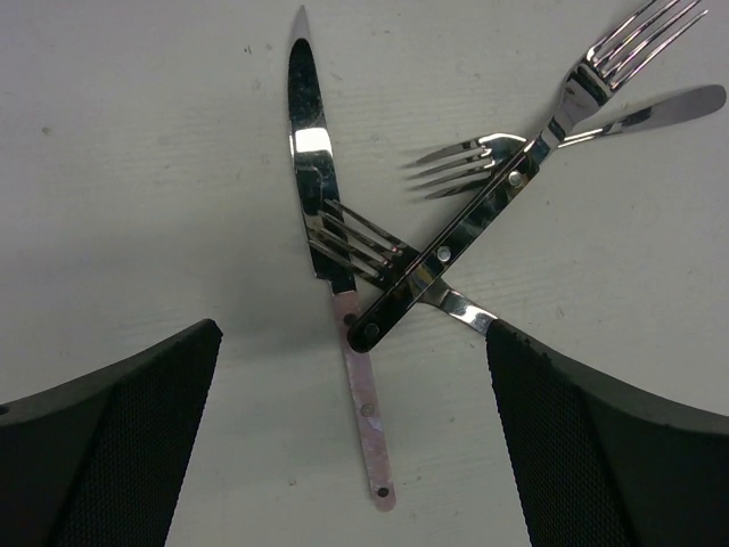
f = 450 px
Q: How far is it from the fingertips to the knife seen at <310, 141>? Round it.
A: Close to 9 centimetres.
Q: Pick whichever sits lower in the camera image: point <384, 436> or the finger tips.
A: Point <384, 436> is lower in the camera image.
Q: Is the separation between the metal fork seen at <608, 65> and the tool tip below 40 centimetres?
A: yep
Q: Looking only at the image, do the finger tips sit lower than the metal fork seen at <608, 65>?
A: Yep.
